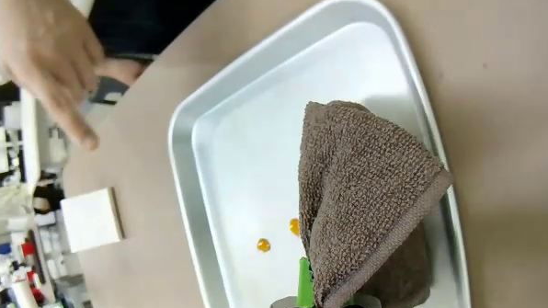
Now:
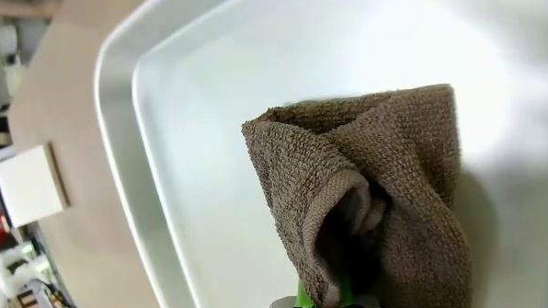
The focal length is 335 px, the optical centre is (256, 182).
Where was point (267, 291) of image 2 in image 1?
[273, 256]
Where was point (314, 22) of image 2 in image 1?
[290, 93]
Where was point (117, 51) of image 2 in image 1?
[186, 112]
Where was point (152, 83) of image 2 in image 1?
[206, 133]
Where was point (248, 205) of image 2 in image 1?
[261, 197]
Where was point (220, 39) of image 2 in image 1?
[246, 105]
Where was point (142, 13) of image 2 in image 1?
[204, 90]
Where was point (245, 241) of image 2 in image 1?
[260, 222]
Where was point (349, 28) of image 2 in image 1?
[305, 94]
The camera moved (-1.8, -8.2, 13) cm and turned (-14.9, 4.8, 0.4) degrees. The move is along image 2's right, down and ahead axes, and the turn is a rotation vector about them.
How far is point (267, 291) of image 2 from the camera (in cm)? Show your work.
Match in image 1: (273, 256)
Lens distortion: small
With the camera's turn undone = (273, 256) rotated by (14.9, -4.8, -0.4) degrees = (245, 168)
Parallax in y = 168 − 291 = -123 px
Pixels from centre = 168 − 182 = -14 px
Depth = (focal length × move down − pixels from centre × move ahead) ÷ parallax = (335 × (-8.2) − (-14) × 13) ÷ (-123) = (-2747 − (-182)) ÷ (-123) = -2565 ÷ (-123) = 20.9 cm
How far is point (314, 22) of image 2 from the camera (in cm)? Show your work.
Match in image 1: (290, 93)
Lens distortion: too large to triangulate
Depth by eye ≈ 12.6 cm
